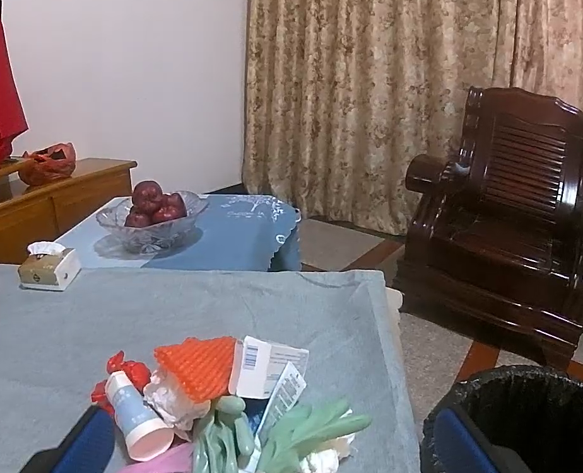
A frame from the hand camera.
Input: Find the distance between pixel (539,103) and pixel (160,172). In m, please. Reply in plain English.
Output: The straight-line distance between pixel (539,103) and pixel (160,172) is 2.17 m.
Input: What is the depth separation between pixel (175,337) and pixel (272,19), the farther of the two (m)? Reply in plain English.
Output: Measured from the camera, pixel (272,19) sits behind pixel (175,337) by 1.89 m.
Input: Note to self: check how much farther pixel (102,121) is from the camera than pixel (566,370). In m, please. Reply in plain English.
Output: Subtracting the depth of pixel (566,370) from that of pixel (102,121) gives 0.72 m.
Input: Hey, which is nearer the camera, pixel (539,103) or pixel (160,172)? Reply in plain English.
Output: In the comparison between pixel (539,103) and pixel (160,172), the closer to the camera is pixel (539,103).
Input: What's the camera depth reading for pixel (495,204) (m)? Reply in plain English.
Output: The estimated depth of pixel (495,204) from the camera is 1.72 m.
